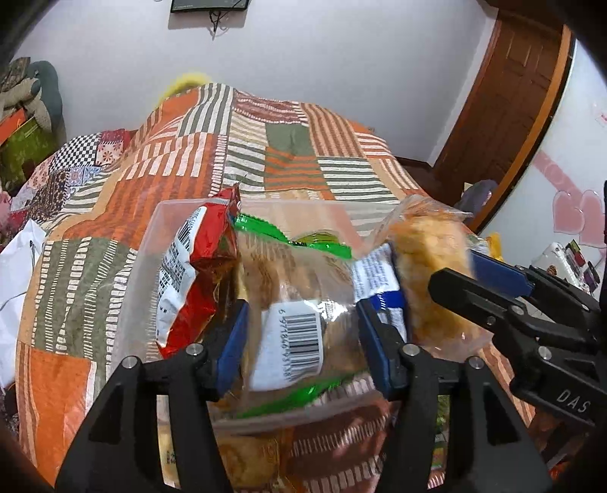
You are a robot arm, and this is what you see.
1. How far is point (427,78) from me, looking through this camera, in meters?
1.28
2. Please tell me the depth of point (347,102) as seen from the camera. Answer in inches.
54
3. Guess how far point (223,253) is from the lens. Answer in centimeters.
10
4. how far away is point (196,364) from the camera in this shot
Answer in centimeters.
6
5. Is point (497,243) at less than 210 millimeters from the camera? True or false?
True
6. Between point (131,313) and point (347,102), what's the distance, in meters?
1.67
